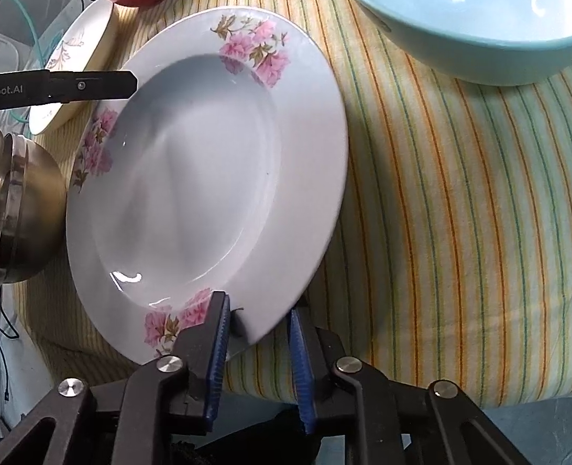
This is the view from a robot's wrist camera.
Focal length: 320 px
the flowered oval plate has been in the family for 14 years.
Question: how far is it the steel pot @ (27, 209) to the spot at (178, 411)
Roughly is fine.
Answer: 227 millimetres

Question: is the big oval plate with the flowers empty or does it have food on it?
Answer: the plate is empty.

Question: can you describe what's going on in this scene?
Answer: a white oval plate with pink flowers sits on a striped cloth, with a light blue bowl at the top right and a shiny metal container on the left. black gripper fingers reach in from the bottom, close to the plate's edge. part of another white dish and something red show at the top left.

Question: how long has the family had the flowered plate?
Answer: 14 years

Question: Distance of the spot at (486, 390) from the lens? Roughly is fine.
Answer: 102 millimetres

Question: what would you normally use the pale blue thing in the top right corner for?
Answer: holding or serving food

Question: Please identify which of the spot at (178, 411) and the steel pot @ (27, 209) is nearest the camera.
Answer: the spot at (178, 411)

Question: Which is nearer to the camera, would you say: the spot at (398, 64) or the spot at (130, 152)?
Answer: the spot at (398, 64)

